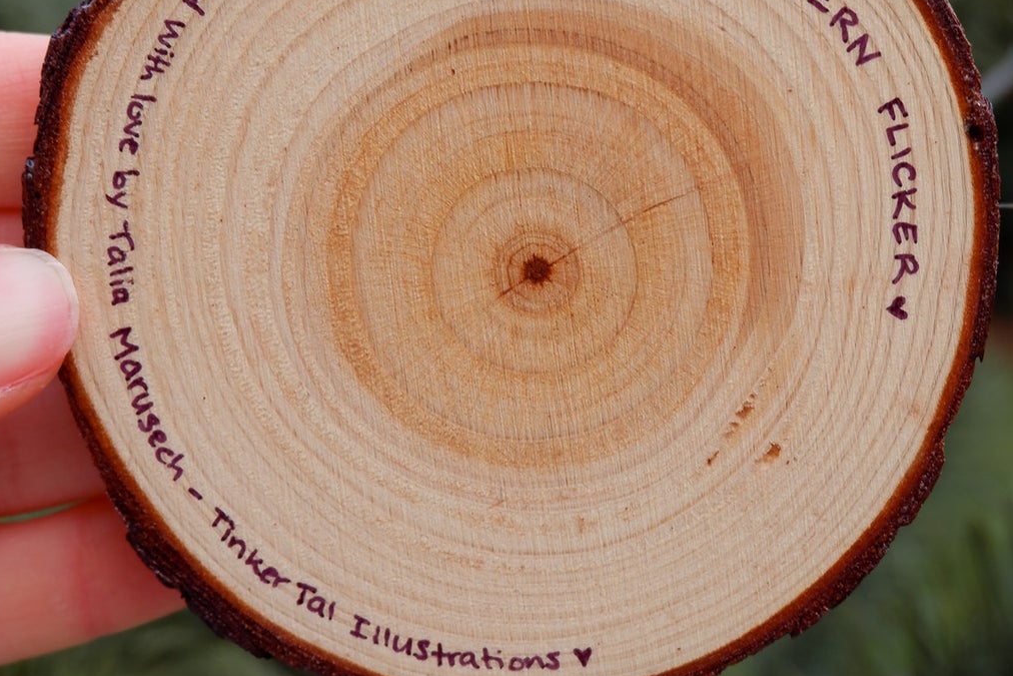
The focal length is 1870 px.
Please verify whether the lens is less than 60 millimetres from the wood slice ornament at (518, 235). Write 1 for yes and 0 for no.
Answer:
0
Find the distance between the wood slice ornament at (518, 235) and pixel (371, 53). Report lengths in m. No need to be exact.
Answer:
About 0.02 metres.
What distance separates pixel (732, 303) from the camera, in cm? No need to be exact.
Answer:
About 15 centimetres.
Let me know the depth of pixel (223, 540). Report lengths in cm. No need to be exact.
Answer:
About 15 centimetres.
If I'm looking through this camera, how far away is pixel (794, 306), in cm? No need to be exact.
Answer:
About 15 centimetres.
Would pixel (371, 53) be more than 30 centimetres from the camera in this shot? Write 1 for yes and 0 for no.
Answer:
0
